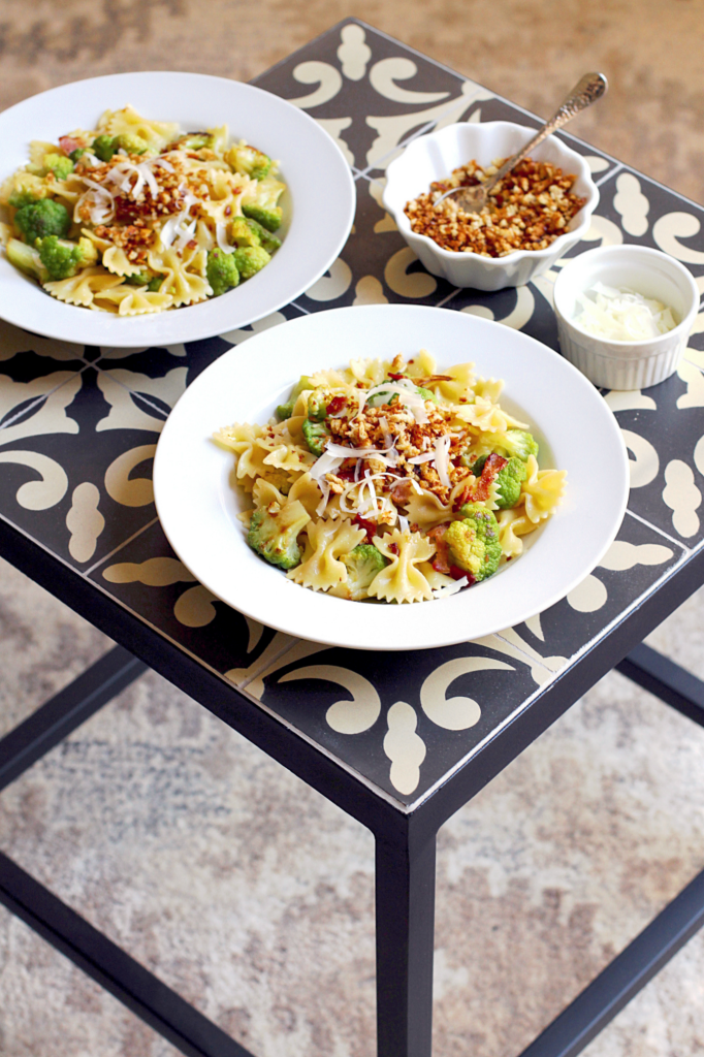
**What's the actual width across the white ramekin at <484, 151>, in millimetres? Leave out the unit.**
118

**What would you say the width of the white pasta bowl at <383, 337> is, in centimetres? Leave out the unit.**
22.7

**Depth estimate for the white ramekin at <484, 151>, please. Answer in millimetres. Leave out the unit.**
915

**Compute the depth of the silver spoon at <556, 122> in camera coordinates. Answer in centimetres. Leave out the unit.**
88.5

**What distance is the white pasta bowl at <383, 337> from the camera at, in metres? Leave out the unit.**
0.817

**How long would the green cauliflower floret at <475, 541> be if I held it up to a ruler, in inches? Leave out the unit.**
1.4

